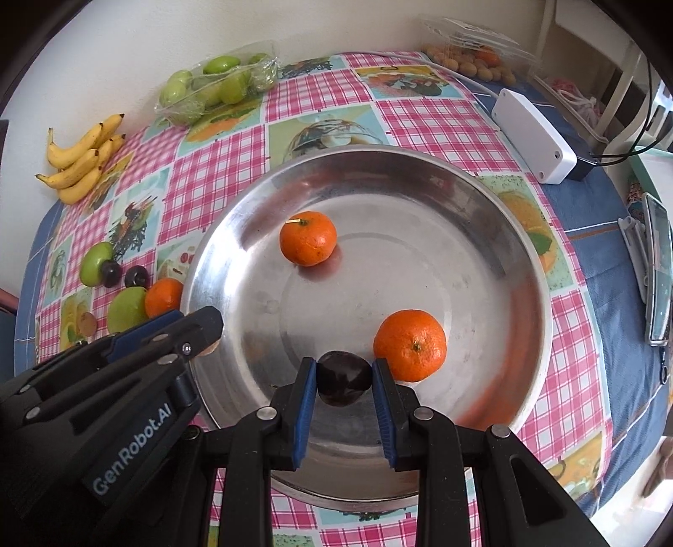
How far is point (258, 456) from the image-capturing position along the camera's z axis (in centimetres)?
5.7

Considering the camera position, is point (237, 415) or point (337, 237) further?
point (337, 237)

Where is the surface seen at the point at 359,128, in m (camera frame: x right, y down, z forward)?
(0.018, -0.167, 0.217)

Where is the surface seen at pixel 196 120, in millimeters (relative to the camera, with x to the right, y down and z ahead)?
(-208, -253, 263)

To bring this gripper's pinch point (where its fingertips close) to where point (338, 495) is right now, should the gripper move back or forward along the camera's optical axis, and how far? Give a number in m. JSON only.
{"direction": "back", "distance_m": 0.020}

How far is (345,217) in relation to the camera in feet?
0.612

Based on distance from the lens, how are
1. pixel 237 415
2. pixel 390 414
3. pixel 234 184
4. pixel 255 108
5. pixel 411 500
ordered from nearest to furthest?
pixel 390 414
pixel 411 500
pixel 237 415
pixel 234 184
pixel 255 108

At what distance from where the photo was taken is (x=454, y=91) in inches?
8.97

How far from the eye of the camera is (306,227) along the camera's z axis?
15.6cm

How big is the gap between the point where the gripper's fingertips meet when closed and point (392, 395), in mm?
44

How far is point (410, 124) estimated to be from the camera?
0.214 metres

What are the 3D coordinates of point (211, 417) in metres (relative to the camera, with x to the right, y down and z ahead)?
(-0.076, 0.070, 0.126)

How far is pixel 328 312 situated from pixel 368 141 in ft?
0.541

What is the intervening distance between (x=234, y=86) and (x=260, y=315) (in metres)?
0.304

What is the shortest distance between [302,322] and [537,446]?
0.648 ft

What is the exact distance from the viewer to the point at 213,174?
0.221 m

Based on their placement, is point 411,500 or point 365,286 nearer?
point 411,500

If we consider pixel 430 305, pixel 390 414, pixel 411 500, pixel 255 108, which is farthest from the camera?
pixel 255 108

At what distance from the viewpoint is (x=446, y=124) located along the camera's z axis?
0.693 feet

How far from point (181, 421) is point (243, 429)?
0.019 meters

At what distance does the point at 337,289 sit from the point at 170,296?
121mm

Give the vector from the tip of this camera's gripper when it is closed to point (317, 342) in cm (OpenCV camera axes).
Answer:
(-1.7, -0.7, 3.6)

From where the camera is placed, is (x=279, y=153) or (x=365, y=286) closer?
(x=365, y=286)

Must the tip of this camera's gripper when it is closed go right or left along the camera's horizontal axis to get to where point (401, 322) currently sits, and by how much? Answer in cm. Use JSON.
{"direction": "right", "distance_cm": 3.1}

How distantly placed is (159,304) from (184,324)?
3.23 inches

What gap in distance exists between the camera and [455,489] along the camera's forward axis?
0.144 ft

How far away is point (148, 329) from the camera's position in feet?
0.356
